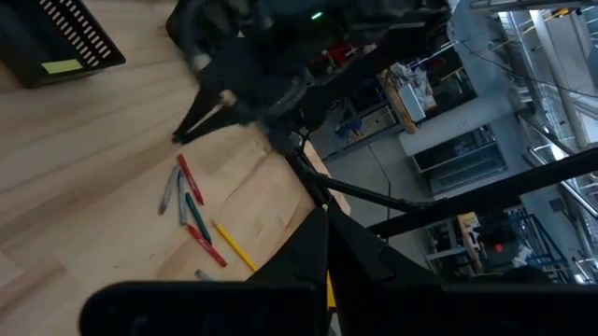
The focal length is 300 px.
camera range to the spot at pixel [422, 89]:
248.6 centimeters
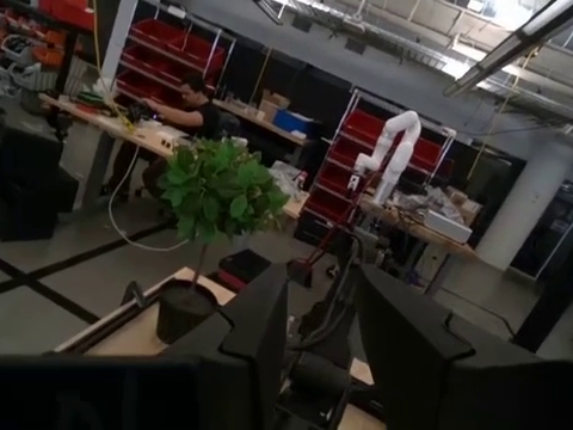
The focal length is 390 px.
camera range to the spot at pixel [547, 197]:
494.6 centimeters
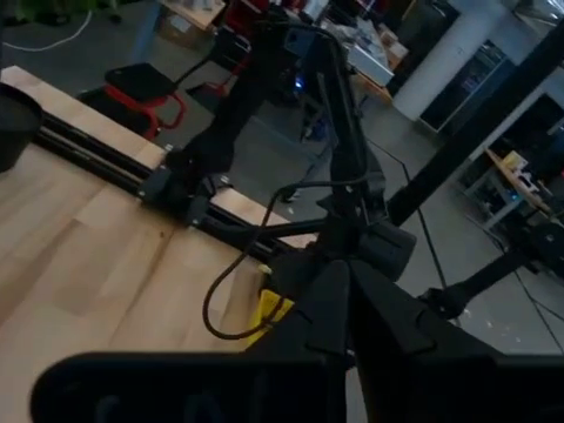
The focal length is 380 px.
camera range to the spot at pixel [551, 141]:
490.0 centimeters
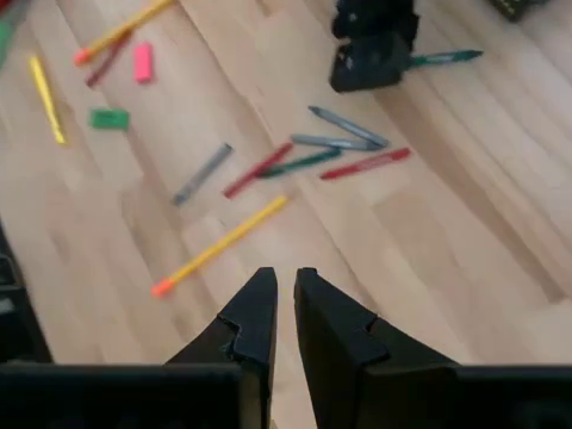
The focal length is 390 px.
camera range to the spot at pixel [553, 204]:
35.7 centimeters
